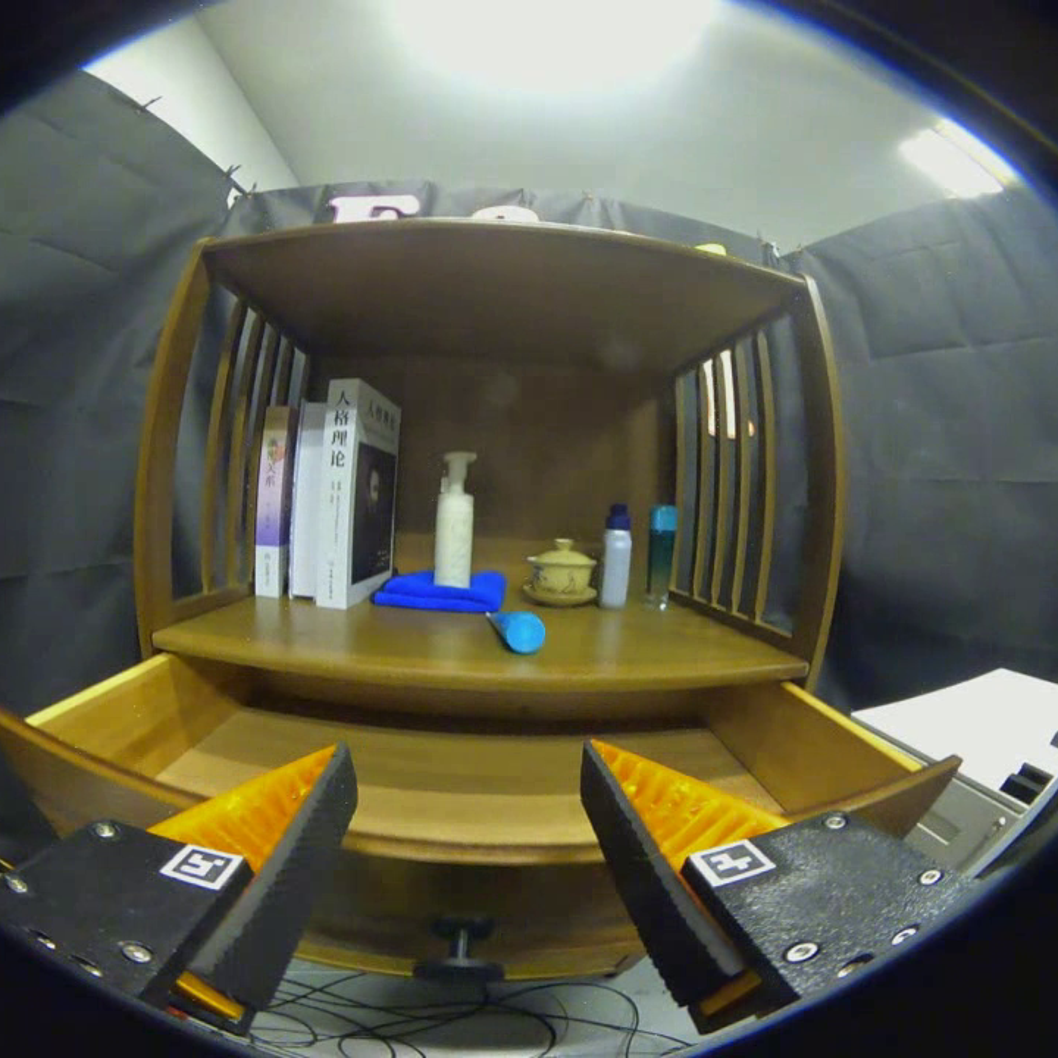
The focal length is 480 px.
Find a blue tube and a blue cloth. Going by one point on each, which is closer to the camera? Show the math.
Blue tube: pixel (519, 626), depth ≈ 35.2 cm
Blue cloth: pixel (409, 592), depth ≈ 50.7 cm
Comparison: 35.2 < 50.7
Closer: blue tube
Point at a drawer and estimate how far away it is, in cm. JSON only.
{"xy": [468, 835], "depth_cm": 26.4}
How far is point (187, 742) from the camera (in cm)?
31.5
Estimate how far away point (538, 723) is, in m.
0.43
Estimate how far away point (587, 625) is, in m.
0.46
